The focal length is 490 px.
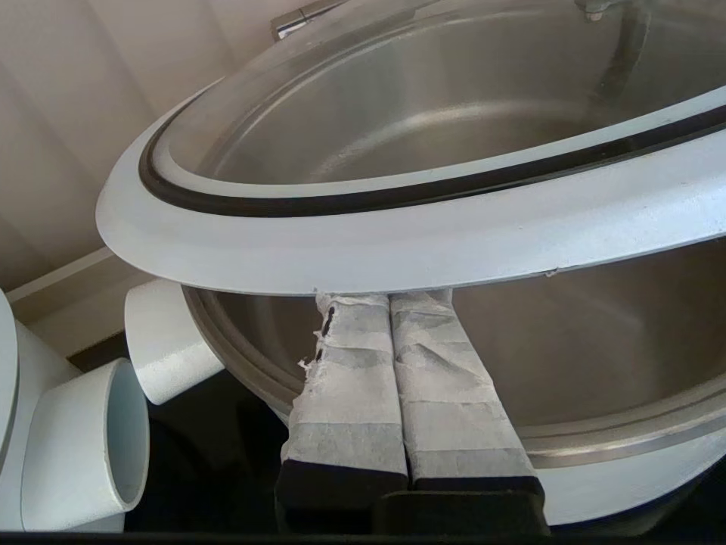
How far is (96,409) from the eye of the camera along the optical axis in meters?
0.218

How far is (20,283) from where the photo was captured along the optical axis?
415 millimetres

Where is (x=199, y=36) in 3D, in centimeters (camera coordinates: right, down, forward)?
(-12.0, -17.2, 35.5)

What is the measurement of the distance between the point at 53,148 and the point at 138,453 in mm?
259

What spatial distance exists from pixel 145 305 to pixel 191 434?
112 millimetres

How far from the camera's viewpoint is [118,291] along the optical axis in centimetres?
41.2

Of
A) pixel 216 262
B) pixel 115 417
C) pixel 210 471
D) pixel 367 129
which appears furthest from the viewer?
pixel 367 129

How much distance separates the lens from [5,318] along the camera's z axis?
0.774ft

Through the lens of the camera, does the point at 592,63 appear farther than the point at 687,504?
Yes

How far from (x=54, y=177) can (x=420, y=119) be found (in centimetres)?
28.7

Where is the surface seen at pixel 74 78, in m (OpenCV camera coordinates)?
(-0.204, -0.137, 0.338)

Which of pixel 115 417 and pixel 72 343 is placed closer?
pixel 115 417

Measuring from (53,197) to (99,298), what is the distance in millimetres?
91

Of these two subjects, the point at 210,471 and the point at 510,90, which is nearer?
the point at 210,471

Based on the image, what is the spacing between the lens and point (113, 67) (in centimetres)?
34.4

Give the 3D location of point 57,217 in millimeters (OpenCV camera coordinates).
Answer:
(-253, -46, 395)

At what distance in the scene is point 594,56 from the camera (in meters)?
0.320

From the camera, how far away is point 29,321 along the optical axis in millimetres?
406

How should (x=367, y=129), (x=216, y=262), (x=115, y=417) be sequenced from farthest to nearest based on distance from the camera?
(x=367, y=129) > (x=115, y=417) > (x=216, y=262)

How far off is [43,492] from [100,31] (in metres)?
0.291

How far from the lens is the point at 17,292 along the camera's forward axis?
1.319 feet

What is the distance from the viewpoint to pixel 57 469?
20.3cm

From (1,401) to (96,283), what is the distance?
8.99 inches
